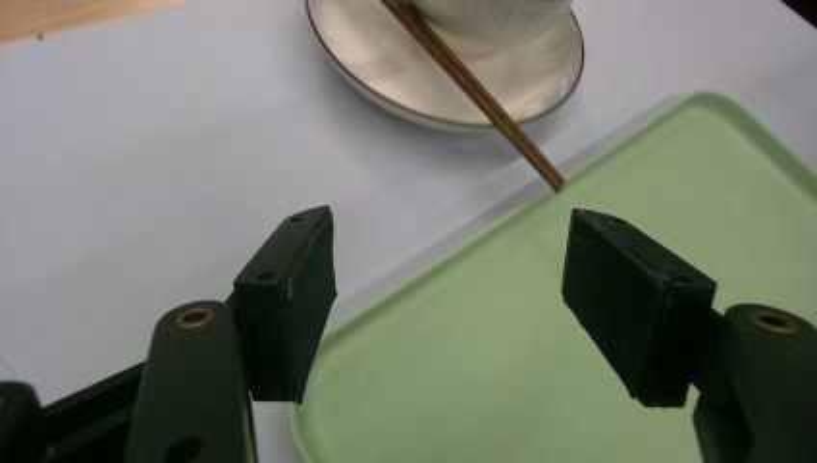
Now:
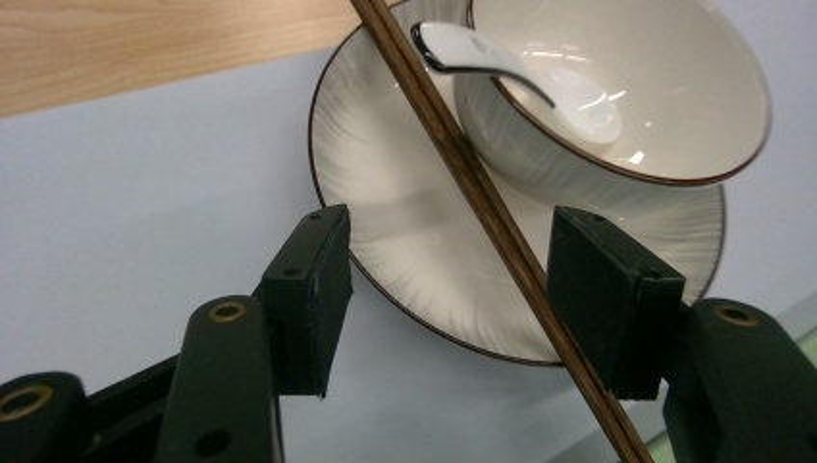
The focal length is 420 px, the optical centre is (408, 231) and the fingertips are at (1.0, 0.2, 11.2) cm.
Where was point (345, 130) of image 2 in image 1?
[327, 18]
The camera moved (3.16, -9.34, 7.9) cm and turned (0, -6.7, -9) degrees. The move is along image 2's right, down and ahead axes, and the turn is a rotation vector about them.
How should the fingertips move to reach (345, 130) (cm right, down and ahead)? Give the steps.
Same point in image 1: (327, 18)
Lens distortion: small
Without the rotation = (327, 18) rotated by (0, 6.7, 9) degrees = (411, 14)
Shift in y = 14 - 130 = -116 px
Pixels from centre = 14 - 231 = -217 px
Depth = (focal length * move down - pixels from centre * move ahead) / shift = (420 * (-9.34) - (-217) * 7.9) / (-116) = (-3922.8 - (-1714.3)) / (-116) = -2208.5 / (-116) = 19.0 cm
Right of the camera = (x - centre x) * depth / focal length = (345 - 408) * 19.0 / 420 = -2.9 cm
Down from the camera = (y - centre y) * depth / focal length = (130 - 231) * 19.0 / 420 = -4.6 cm
Offset = (right, down, depth) - fingertips = (-2.9, -4.6, 19.0) - (1.0, 0.2, 11.2) = (-3.9, -4.8, 7.8) cm
Would closing now pinch that exact spot? no
